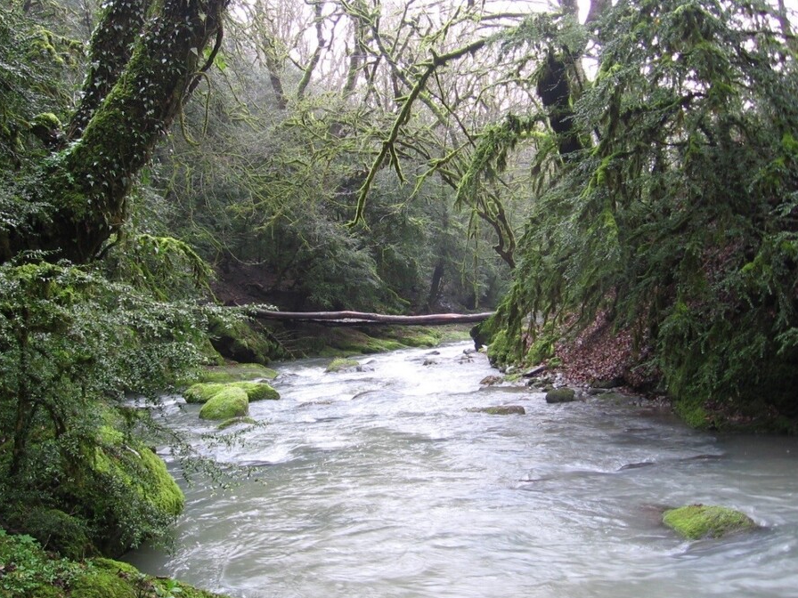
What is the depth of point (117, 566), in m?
3.238
